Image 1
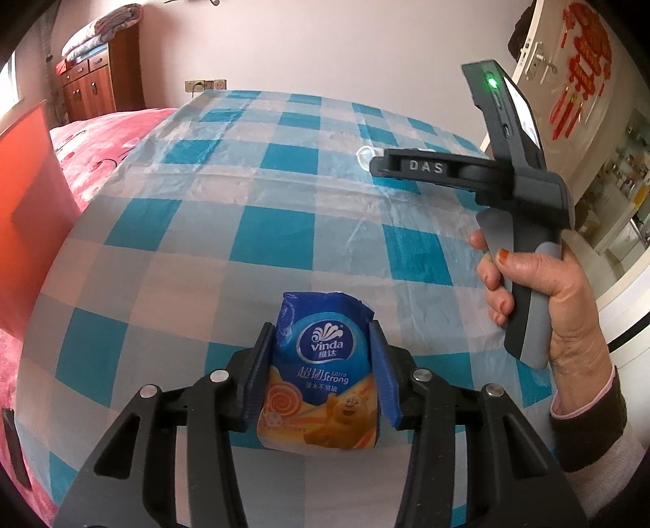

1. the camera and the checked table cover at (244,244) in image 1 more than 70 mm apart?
yes
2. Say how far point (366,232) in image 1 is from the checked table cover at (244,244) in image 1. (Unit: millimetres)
94
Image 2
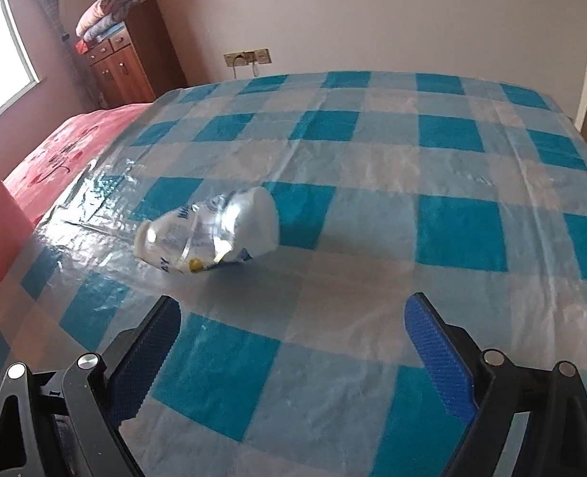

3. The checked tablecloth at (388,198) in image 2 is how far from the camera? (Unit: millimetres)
184
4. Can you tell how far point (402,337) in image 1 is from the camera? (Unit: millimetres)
147
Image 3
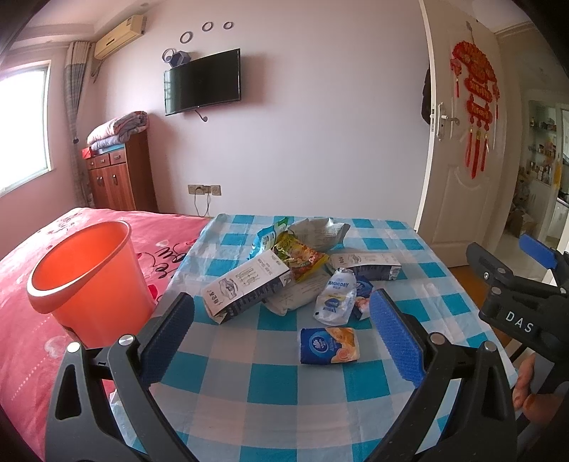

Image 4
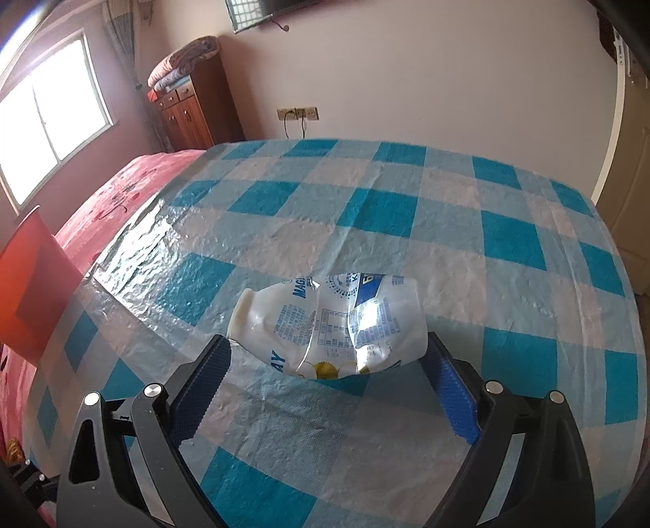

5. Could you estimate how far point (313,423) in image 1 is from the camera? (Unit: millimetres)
86
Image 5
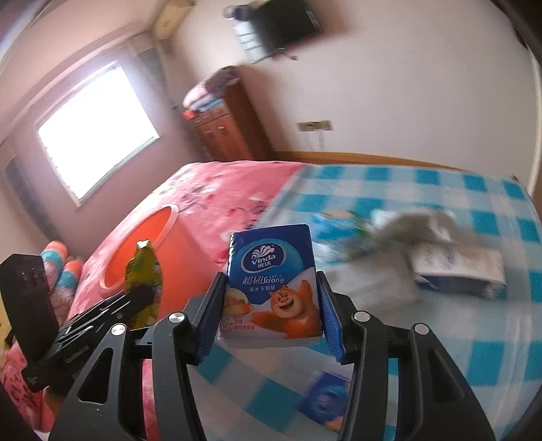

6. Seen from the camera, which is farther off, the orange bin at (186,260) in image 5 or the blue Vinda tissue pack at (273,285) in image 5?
orange bin
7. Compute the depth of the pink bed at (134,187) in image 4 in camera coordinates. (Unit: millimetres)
716
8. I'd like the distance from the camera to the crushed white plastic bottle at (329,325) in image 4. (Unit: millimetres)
110
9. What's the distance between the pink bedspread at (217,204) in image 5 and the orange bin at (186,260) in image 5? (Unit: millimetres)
546
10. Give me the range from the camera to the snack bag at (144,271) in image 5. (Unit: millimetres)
149
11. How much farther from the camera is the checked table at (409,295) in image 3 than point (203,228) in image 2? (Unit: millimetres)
171
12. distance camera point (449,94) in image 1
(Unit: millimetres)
1024
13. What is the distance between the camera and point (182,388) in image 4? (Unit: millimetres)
70
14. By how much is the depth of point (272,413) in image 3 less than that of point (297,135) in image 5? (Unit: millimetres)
1662
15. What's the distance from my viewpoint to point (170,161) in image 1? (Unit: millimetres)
211
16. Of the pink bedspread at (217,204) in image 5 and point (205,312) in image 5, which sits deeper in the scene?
pink bedspread at (217,204) in image 5
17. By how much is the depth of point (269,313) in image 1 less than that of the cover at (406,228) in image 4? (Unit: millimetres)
36
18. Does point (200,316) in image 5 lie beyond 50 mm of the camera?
yes
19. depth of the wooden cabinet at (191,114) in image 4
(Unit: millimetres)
1512
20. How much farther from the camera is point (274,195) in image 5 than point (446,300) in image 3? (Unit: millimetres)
390
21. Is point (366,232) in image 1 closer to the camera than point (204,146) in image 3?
yes
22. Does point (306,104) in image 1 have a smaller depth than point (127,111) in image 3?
yes
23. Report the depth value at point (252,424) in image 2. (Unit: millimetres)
115
